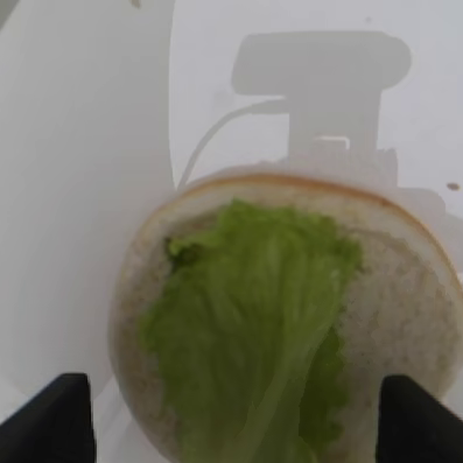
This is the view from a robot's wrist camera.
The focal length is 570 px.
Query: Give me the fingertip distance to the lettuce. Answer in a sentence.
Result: The lettuce is located 0.02 m from the end effector's fingertips.
